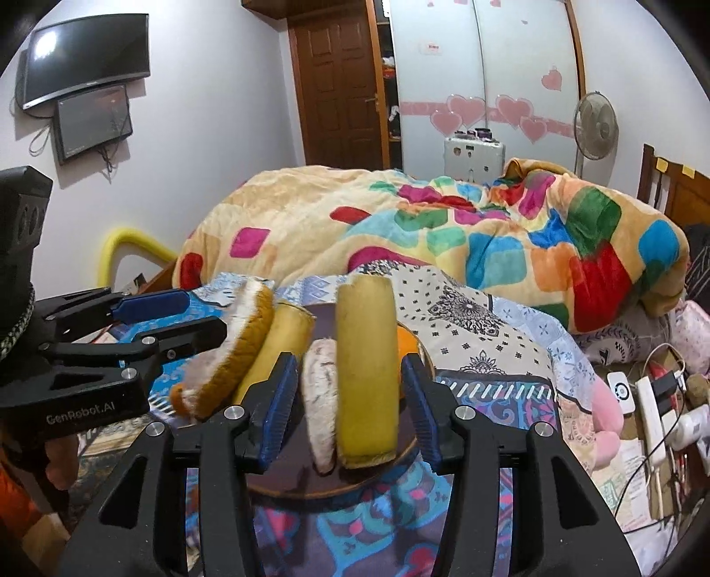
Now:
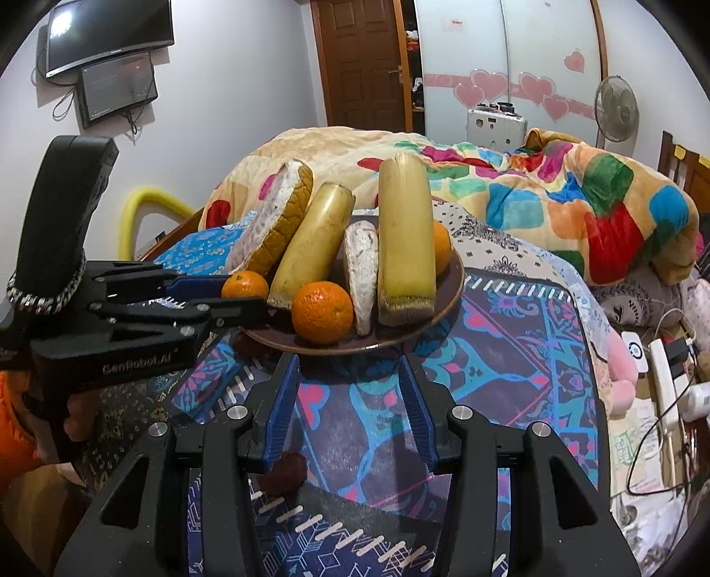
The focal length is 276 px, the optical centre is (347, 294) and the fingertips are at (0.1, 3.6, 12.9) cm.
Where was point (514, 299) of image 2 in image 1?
[489, 406]
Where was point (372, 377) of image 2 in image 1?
[339, 506]
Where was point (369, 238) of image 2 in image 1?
[327, 378]
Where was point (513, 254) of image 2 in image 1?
[492, 347]
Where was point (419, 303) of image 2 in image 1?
[377, 460]
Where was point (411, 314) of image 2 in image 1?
[370, 466]
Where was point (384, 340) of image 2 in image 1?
[346, 485]
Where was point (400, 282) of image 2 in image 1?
[357, 442]
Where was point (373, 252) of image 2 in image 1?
[331, 397]
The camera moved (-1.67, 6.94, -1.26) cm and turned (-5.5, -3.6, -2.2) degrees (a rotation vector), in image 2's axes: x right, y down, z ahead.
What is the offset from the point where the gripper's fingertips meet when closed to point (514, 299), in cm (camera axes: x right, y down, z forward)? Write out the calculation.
Same point in image 1: (489, 406)
Lens distortion: too large to triangulate
Depth by eye: about 19.1 cm
Right of the camera: about 13.4 cm
Down from the camera: about 0.4 cm
From the fingertips = (right, down, depth) - fingertips = (13.4, 0.4, 19.1) - (0.1, 3.6, 12.9) = (13.3, -3.2, 6.2) cm
Between the fingers? no
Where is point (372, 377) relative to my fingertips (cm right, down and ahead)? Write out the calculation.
Same point in image 1: (339, 506)
Lens distortion: too large to triangulate
Depth by eye: about 15.8 cm
Right of the camera: about 1.5 cm
Down from the camera: about 4.9 cm
From the fingertips = (right, down, depth) - fingertips = (1.5, 4.9, 15.8) - (0.1, 3.6, 12.9) = (1.4, 1.3, 2.9) cm
Between the fingers? no
